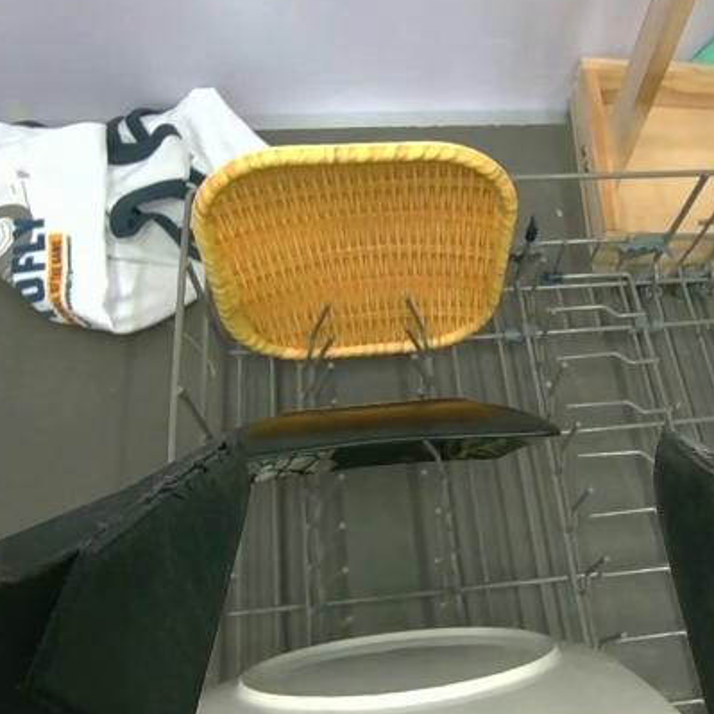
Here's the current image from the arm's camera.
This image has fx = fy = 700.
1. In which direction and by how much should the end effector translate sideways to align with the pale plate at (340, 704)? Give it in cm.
4.3 centimeters left
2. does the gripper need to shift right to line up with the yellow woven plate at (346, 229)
no
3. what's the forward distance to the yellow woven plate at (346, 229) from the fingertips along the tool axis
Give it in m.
roughly 0.273 meters
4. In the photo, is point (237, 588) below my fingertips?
yes
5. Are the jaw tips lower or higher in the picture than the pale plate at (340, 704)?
higher
